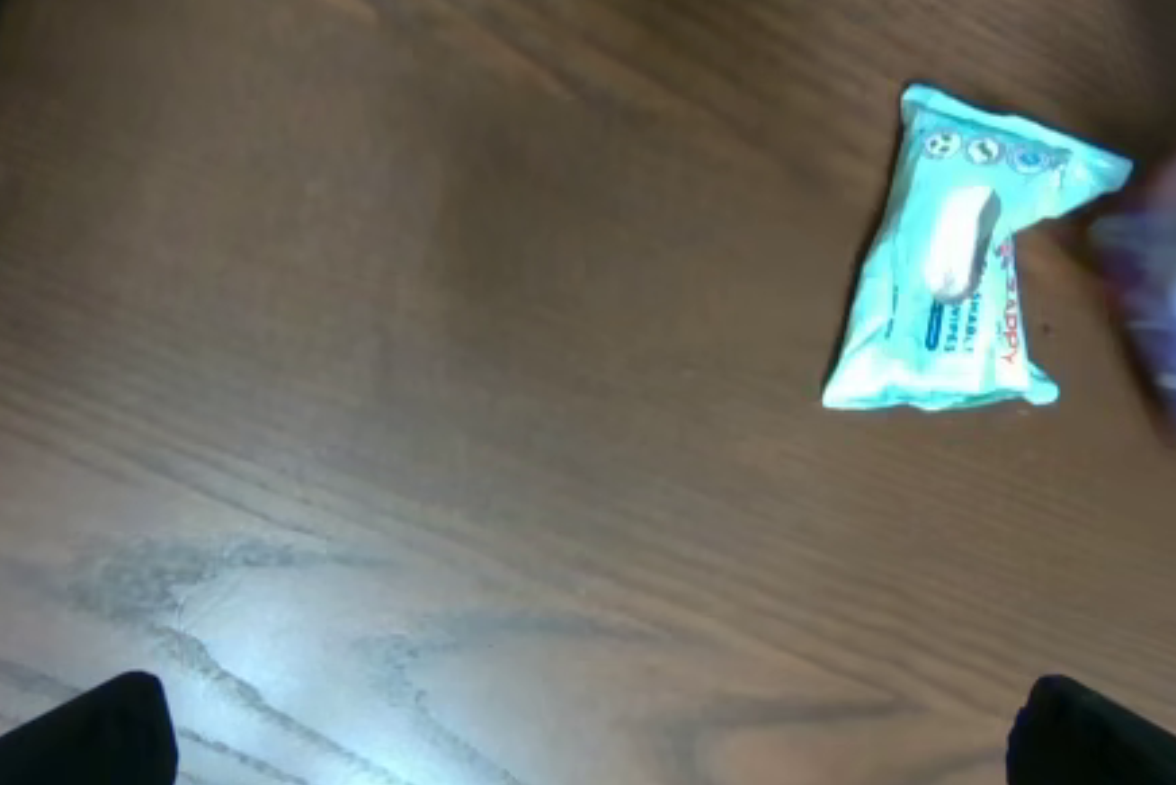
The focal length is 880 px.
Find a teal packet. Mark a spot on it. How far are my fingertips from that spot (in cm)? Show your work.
Where the fingertips would meet: pixel (582, 725), depth ≈ 9.5 cm
Teal packet: pixel (996, 171), depth ≈ 34.6 cm
Ahead = object depth - fingertip depth = 34.6 - 9.5 = 25.1 cm
Right of the fingertips ≈ 16.2 cm
Down from the fingertips ≈ -13.1 cm
Total distance = sqrt(ahead^2 + right^2 + down^2) = sqrt(25.1^2 + 16.2^2 + (-13.1)^2) = 32.6 cm
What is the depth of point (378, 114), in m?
0.312
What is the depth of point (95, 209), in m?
0.295
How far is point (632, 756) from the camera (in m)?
0.335
